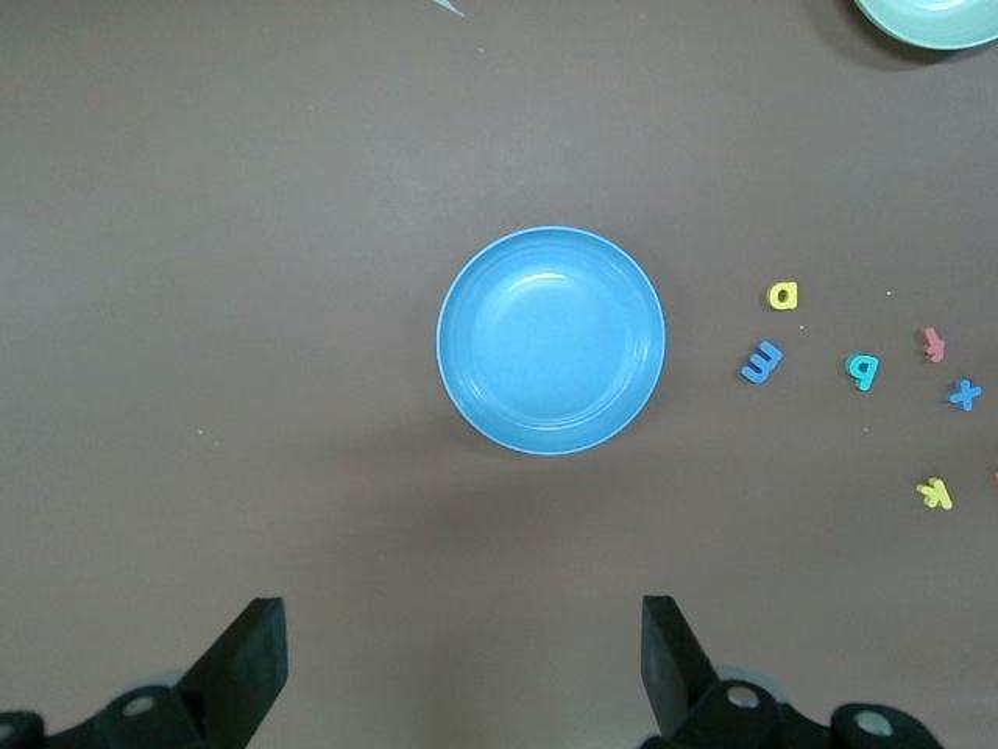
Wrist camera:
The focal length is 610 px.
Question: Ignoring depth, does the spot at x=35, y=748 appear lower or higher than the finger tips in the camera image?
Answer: lower

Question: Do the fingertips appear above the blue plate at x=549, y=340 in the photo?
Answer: no

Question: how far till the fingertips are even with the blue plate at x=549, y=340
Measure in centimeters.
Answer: 38.1

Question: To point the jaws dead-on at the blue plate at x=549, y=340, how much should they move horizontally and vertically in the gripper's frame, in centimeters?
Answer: 5.0 right, then 6.5 up

